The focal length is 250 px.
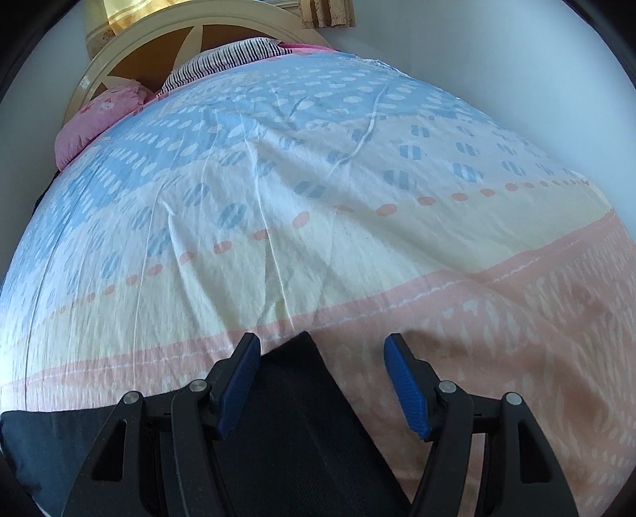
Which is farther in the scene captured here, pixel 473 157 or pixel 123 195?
pixel 123 195

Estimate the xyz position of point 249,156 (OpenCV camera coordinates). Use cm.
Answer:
(-7.2, -11.8, 21.9)

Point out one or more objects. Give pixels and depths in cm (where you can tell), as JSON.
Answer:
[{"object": "striped pillow", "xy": [235, 56]}, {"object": "pants", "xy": [294, 398], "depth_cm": 10.3}]

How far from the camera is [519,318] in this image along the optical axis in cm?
10.0

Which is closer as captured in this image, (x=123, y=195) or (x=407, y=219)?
(x=407, y=219)

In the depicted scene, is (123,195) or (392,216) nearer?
(392,216)

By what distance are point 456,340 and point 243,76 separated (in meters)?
0.762

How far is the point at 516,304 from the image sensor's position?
0.105m

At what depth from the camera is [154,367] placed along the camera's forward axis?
0.377ft

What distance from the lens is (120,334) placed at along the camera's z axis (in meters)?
0.128

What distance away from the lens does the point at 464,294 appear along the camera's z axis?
115mm

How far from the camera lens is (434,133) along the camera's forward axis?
8.74 inches

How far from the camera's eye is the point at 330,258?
0.465 ft

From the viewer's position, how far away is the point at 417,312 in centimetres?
11.6

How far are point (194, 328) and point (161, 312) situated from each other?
3.3cm

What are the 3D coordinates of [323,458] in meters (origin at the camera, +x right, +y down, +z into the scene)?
(0.001, 0.082, 0.085)

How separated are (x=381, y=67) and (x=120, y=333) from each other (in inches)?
29.09

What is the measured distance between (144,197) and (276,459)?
0.280 m
